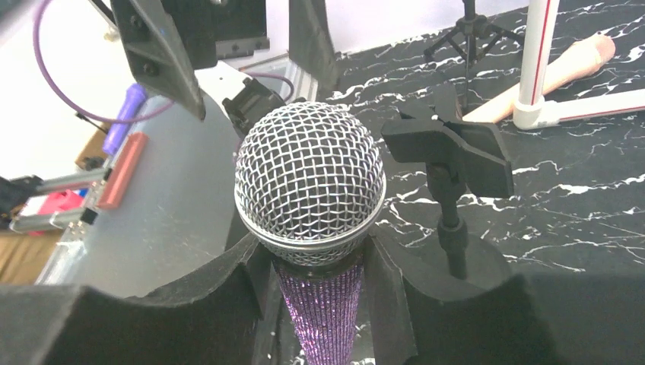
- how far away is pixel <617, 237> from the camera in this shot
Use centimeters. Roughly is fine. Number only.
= 35
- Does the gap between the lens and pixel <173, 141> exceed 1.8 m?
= No.
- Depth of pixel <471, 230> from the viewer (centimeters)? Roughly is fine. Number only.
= 41
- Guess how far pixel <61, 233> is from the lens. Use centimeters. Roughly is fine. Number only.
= 78
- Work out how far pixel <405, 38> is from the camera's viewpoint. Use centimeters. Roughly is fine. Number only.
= 66
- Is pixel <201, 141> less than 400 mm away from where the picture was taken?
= No.
